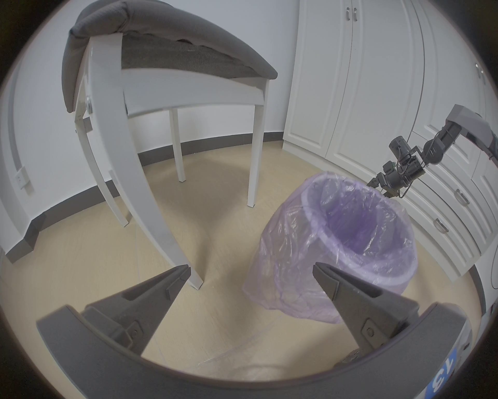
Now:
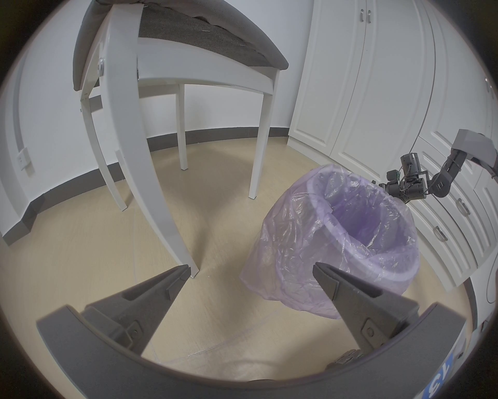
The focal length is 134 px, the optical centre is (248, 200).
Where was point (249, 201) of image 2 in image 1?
[248, 210]
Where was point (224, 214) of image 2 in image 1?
[224, 224]
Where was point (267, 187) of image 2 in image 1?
[265, 194]
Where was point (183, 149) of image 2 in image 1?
[180, 160]
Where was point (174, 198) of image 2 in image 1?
[174, 211]
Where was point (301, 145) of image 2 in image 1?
[296, 148]
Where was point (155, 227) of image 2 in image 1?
[159, 247]
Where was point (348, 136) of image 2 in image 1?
[342, 137]
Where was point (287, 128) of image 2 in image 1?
[281, 133]
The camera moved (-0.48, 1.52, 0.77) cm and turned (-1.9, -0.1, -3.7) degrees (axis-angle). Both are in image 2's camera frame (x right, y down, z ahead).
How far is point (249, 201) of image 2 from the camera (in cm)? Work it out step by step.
Match in image 1: (248, 210)
Lens distortion: small
With the camera's turn undone = (248, 210) rotated by (1.9, 0.1, 3.7) degrees = (248, 206)
Shift in y = 206 - 201 = 5 px, too small to triangulate
Estimated depth ~ 49.8 cm
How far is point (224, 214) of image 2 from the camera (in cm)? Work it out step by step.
Match in image 1: (224, 224)
Lens distortion: small
With the camera's turn undone = (224, 224) rotated by (1.9, 0.1, 3.7) degrees = (223, 218)
Shift in y = 218 - 214 = 4 px, too small to triangulate
Estimated depth ~ 43.9 cm
